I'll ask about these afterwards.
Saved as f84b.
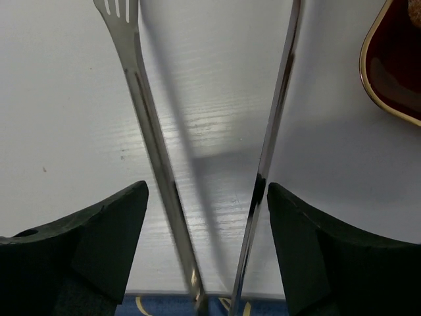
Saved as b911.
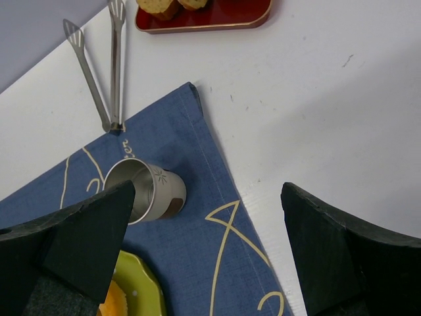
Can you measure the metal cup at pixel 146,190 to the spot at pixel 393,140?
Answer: 30.1 cm
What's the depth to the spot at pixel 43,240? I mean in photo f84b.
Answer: 6.7 cm
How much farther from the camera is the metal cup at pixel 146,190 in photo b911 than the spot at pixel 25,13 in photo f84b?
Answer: 15.9 cm
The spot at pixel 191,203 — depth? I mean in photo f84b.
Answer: 18.4 cm
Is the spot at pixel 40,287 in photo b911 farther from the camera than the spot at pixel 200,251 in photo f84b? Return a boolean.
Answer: false
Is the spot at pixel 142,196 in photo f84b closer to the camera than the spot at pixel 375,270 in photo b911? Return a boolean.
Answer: false
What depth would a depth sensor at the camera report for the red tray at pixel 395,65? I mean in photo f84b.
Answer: 12.9 cm
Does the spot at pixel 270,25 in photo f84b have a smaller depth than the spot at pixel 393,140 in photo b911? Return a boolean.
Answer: true
